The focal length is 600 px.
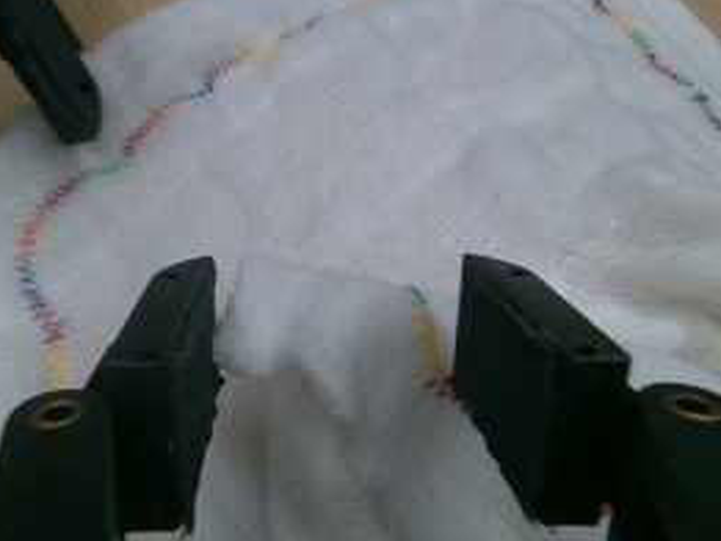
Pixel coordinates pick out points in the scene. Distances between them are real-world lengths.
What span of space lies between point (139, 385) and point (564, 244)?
12.0 cm

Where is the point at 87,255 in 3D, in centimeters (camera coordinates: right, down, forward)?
(-6.5, -0.4, 13.6)

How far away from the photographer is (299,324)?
0.096 metres

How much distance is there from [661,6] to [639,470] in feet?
0.698

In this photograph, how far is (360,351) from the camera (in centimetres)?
10.6

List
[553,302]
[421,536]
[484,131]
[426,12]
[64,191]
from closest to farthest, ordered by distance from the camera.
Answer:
[553,302]
[421,536]
[64,191]
[484,131]
[426,12]

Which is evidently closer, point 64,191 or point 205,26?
point 64,191

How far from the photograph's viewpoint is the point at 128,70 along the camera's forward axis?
0.547ft

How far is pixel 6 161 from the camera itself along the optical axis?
14.4cm

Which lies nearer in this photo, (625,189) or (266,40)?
(625,189)

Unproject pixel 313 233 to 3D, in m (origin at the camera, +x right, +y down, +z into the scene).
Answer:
(-0.012, -0.009, 0.152)

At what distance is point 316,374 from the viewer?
11.1 centimetres

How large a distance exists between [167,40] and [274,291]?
0.116 meters

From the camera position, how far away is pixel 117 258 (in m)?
0.137

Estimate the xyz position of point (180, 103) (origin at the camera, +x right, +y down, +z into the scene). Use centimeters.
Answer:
(-5.1, -4.7, 16.5)

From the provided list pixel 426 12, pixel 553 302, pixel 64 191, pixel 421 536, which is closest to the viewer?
pixel 553 302

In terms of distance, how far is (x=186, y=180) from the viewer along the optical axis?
0.499 feet

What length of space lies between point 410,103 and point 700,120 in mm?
93

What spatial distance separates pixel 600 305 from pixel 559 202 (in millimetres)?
28

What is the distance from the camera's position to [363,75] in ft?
0.598

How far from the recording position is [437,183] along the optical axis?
0.167 m

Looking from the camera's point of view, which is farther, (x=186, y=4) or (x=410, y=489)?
(x=186, y=4)

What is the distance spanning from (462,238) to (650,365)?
50 millimetres
